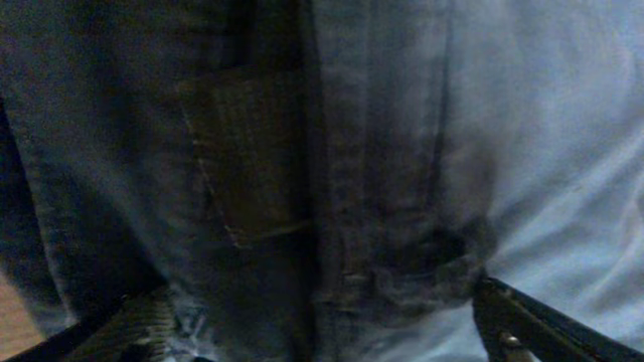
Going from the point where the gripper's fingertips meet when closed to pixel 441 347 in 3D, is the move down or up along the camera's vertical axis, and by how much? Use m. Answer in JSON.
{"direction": "down", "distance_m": 0.024}

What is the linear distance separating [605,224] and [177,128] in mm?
136

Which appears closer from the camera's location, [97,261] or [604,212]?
[97,261]

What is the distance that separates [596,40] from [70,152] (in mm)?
133

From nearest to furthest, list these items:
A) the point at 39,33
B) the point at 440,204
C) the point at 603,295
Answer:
the point at 39,33, the point at 440,204, the point at 603,295

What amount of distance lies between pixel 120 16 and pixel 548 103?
106 mm

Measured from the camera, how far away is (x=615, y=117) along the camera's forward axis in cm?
9.3

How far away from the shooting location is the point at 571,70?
8.5 cm

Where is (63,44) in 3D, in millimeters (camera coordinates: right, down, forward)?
(-55, -29, 68)

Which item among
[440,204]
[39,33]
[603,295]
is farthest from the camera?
[603,295]

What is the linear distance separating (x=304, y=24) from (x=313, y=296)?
0.232ft

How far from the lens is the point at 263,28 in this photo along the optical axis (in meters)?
0.069

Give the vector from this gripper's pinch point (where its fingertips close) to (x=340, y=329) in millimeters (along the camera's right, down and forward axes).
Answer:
(6, 11, 3)

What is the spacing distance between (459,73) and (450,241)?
4.7 centimetres

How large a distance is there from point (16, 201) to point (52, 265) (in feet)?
0.060

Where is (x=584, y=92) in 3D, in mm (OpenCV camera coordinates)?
(71, -24, 88)

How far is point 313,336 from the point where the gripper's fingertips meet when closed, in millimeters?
14

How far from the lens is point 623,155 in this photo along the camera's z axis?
0.324ft

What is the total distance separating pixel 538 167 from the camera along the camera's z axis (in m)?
0.094

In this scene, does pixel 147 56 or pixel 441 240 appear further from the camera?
pixel 441 240

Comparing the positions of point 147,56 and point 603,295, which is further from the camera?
point 603,295

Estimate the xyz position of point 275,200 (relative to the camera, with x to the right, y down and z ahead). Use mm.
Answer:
(-13, 5, 83)

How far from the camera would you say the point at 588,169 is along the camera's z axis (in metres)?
0.099

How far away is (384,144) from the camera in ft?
0.266

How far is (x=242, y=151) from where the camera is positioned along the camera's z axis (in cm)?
7.8

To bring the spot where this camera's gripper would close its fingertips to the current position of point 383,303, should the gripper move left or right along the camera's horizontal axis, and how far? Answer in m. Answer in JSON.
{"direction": "right", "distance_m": 0.018}

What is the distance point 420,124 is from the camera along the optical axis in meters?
0.081
